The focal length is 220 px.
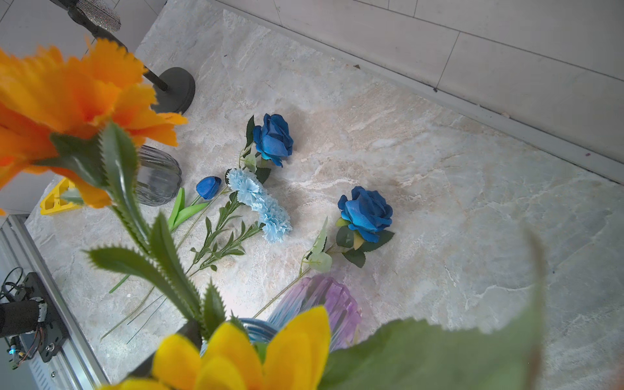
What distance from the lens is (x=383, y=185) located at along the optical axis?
1.101 feet

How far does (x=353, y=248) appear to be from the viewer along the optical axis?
32.7cm

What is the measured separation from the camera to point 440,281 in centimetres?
28.9

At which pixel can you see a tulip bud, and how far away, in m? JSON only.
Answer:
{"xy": [208, 187], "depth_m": 0.400}

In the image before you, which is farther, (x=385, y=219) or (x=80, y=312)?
(x=80, y=312)

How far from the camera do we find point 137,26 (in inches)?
23.57

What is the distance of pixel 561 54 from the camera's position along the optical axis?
21.5cm

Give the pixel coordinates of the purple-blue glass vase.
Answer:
(324, 297)

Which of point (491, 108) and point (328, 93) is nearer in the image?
point (491, 108)

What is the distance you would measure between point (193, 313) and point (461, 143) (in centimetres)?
37.5

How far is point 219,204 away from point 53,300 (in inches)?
18.09

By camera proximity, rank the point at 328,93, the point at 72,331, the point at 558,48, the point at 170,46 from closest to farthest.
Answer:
the point at 558,48
the point at 328,93
the point at 72,331
the point at 170,46

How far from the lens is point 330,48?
1.320 ft

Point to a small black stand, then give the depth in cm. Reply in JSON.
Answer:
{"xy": [175, 89], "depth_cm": 48.9}

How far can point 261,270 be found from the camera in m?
0.36

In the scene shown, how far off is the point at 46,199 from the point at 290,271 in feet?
2.18

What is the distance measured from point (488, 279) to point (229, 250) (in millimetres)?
382

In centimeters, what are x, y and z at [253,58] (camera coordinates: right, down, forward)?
(-10.6, -28.5, 46.2)

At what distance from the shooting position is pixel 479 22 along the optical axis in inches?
9.27

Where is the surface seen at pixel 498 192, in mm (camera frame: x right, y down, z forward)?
(258, -14, 290)
